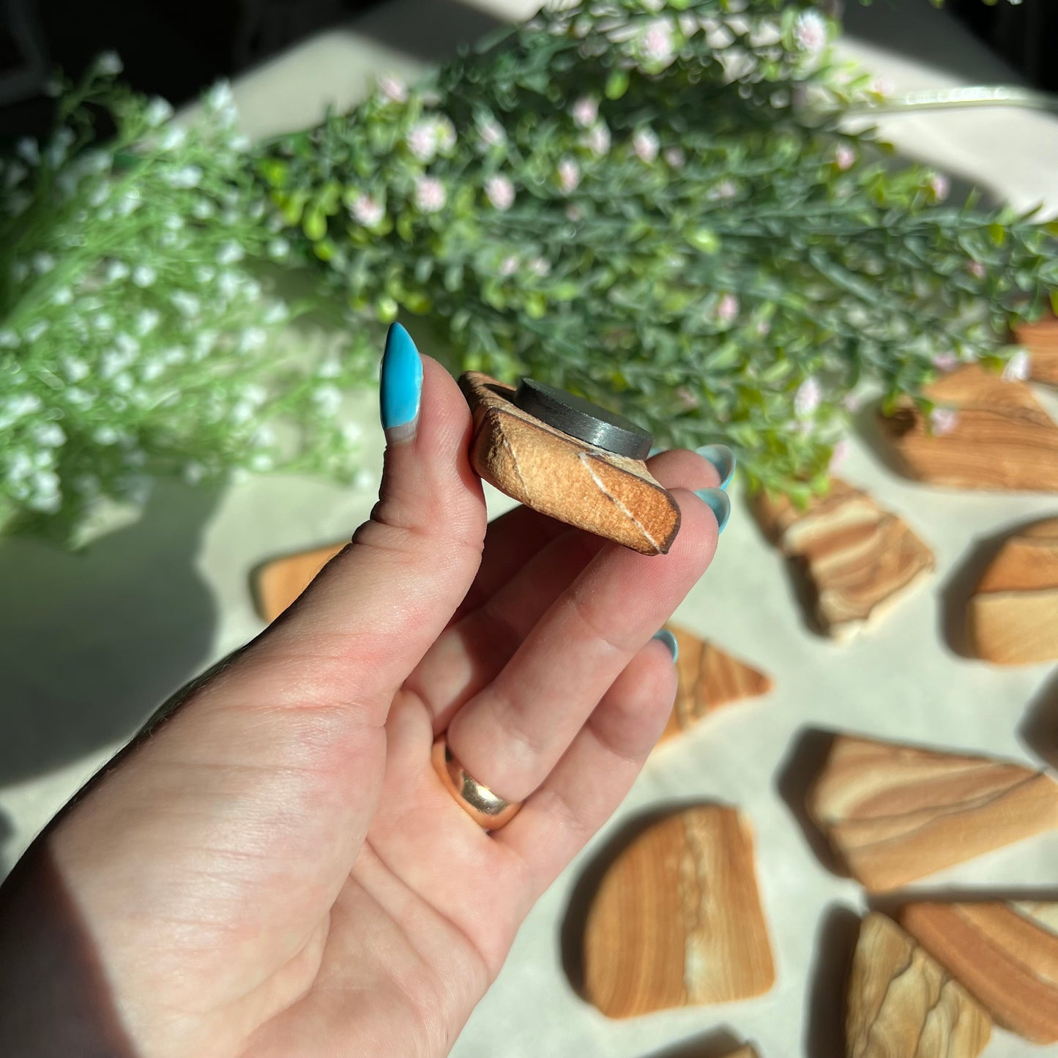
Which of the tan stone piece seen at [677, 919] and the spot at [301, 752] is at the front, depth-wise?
the spot at [301, 752]
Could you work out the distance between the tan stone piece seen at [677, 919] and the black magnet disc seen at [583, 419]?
0.099 meters
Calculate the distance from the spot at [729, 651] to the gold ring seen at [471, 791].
0.072 meters
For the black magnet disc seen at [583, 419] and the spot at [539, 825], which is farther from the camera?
the spot at [539, 825]
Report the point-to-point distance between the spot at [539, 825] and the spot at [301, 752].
0.059 meters
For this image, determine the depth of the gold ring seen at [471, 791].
0.258 meters
